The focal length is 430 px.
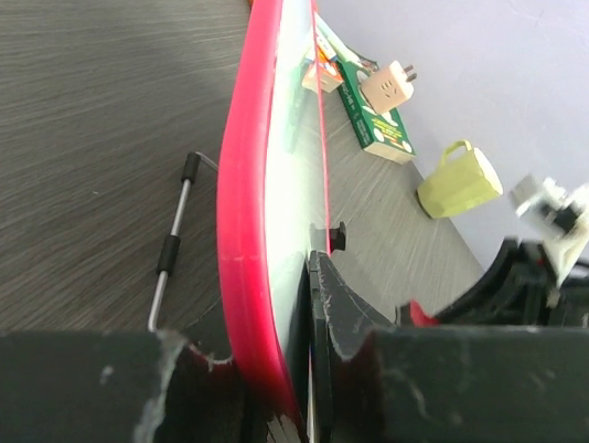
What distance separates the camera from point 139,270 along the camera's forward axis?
0.269m

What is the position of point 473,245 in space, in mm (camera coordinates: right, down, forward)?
(346, 47, 830)

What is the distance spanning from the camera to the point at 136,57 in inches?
13.79

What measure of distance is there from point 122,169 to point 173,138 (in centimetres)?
6.1

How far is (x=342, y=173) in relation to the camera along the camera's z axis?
53.7cm

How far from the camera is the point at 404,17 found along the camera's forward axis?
71.8cm

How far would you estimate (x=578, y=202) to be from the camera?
29.3cm

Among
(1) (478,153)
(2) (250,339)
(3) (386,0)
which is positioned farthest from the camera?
(3) (386,0)

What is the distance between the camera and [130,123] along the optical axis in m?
0.315

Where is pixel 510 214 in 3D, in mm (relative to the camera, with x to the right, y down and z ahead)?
(393, -12, 777)

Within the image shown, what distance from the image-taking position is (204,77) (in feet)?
1.339

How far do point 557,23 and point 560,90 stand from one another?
0.100 metres

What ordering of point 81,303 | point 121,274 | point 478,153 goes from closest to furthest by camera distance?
point 81,303, point 121,274, point 478,153

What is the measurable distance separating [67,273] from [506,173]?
0.726 meters

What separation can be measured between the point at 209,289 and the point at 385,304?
0.782 feet

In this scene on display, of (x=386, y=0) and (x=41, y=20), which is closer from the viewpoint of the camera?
(x=41, y=20)

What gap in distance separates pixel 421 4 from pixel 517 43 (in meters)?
0.166

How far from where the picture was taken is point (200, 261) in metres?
0.308

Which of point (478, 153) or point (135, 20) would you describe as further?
point (478, 153)

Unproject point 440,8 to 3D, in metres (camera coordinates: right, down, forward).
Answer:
(0.240, -0.349, 0.690)

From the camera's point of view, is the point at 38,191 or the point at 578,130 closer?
the point at 38,191

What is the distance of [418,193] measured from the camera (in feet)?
2.307

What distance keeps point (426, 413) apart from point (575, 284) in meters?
0.366
